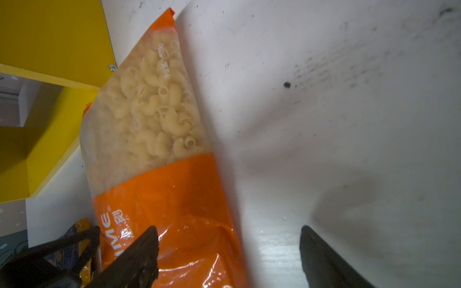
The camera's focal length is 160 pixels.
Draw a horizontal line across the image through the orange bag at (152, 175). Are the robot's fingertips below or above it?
below
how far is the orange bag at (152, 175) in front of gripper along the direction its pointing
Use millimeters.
~37 millimeters
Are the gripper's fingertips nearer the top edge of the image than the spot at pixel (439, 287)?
yes
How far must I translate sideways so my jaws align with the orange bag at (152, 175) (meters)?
left: 0.059 meters
